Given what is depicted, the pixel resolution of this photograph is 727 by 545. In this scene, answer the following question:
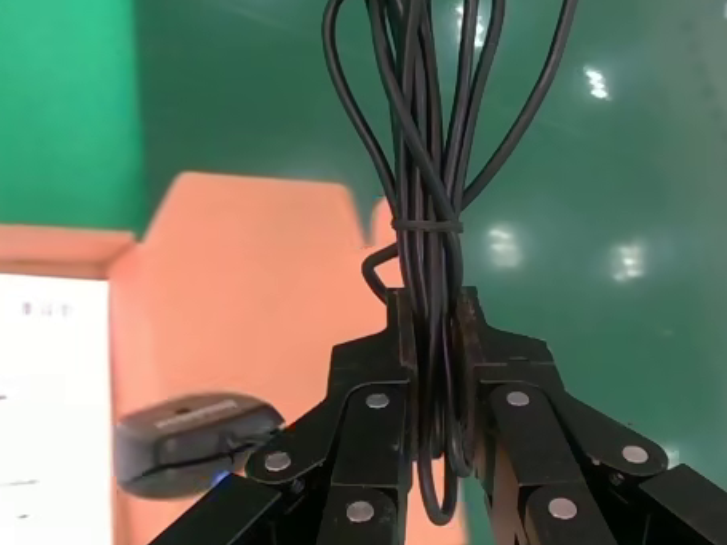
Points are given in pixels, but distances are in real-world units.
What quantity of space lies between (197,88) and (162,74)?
28 millimetres

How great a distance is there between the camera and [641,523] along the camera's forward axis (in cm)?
9.3

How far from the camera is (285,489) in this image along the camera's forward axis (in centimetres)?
9.6

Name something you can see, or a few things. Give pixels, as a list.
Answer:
- cord (433, 106)
- mouse (189, 443)

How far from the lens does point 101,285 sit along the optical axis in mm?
446

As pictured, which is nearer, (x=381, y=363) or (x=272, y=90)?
(x=381, y=363)

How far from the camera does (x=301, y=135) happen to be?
1.958ft

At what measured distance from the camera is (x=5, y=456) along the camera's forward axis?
15.24 inches

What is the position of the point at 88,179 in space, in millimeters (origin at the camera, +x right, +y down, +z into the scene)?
(-180, -60, 466)

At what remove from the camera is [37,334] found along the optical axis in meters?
0.414

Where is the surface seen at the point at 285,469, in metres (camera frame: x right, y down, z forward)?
(-0.011, 0.028, 0.099)

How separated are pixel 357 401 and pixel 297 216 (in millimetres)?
392

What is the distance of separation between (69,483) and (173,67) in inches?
12.00

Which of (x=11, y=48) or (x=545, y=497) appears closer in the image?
(x=545, y=497)

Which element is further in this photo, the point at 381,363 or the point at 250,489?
the point at 381,363

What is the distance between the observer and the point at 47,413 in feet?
1.333

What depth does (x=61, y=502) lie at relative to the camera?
0.398 metres

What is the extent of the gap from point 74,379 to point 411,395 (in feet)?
1.157
